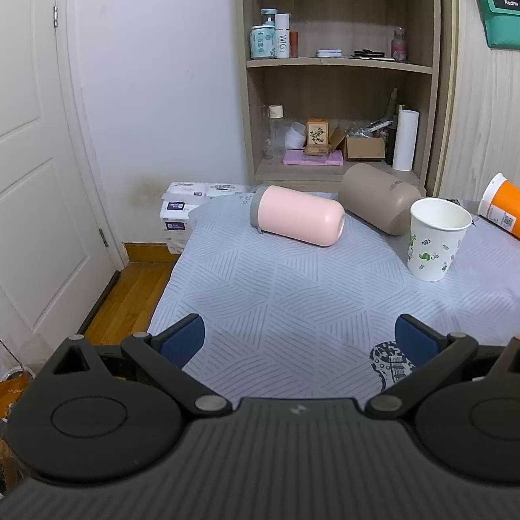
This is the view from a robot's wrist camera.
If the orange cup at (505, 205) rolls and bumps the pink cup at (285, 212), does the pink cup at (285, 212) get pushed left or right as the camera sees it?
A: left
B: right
A
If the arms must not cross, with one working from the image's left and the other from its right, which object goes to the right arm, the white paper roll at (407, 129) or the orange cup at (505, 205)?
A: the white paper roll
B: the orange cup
B
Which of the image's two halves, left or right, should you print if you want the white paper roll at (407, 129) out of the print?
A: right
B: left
B
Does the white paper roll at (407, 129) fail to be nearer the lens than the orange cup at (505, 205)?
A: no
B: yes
B
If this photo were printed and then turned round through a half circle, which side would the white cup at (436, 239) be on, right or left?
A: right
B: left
B
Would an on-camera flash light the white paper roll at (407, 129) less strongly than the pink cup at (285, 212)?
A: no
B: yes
B
